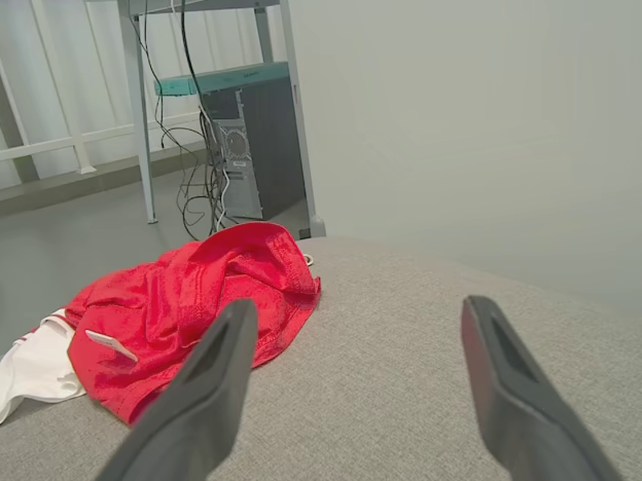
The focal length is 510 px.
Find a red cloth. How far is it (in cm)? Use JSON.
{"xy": [149, 305], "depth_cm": 39.5}
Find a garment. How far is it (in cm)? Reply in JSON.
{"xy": [35, 372], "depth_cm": 36.8}
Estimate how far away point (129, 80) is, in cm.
162.5
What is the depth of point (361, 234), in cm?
98.2
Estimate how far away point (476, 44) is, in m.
0.673
